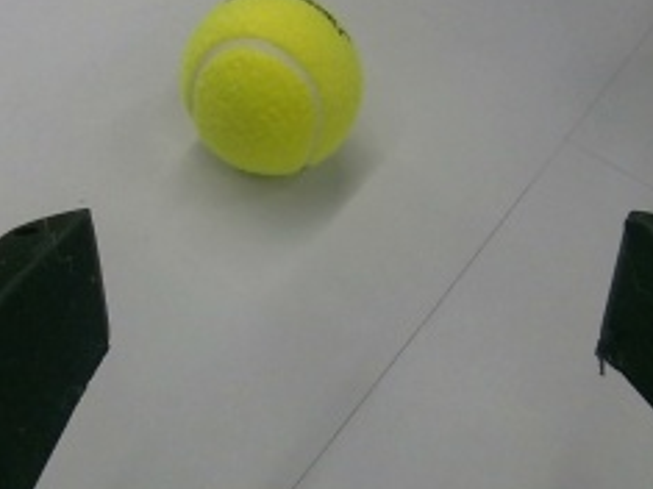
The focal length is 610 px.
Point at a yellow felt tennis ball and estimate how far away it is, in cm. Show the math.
Location: (270, 62)
Edge pixels: (195, 120), (352, 41)
Size in pixels = sqrt((352 - 195)^2 + (120 - 41)^2) = 176 px
Actual size: about 6.2 cm
Distance = focal length * actual size / size in pixels = 610 * 6.2 / 176 = 21.5 cm
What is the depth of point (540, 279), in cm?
23.1
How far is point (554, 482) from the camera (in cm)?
19.1
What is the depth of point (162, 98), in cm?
26.6
